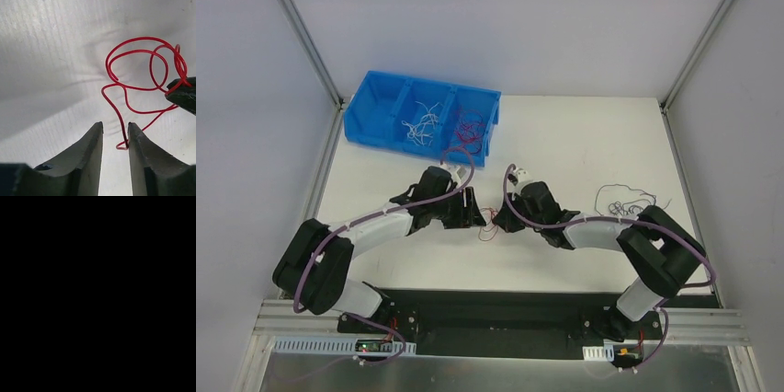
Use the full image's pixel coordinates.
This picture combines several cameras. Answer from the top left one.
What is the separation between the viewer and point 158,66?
0.200 meters

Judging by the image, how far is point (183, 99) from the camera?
15.0cm

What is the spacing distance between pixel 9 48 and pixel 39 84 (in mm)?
30

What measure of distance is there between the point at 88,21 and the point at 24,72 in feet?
0.184

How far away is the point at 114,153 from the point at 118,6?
0.134m

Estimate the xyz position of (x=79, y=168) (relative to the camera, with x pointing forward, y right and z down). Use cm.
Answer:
(7.1, -0.6, 2.4)

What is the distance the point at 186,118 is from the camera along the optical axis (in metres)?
0.254

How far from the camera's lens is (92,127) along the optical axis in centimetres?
13.1

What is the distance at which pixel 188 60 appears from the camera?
218 millimetres

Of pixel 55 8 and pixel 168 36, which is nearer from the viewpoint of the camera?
pixel 55 8

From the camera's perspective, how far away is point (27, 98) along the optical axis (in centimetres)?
15.0

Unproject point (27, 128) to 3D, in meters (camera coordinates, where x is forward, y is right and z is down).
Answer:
(0.157, -0.051, 0.022)

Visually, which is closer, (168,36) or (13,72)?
(13,72)

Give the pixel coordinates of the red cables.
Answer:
(124,143)

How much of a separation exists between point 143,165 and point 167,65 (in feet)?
0.484

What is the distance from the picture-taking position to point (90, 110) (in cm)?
17.9

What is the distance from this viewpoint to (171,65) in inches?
8.21

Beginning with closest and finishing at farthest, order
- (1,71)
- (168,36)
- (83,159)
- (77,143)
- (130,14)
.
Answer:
(83,159) → (77,143) → (1,71) → (130,14) → (168,36)
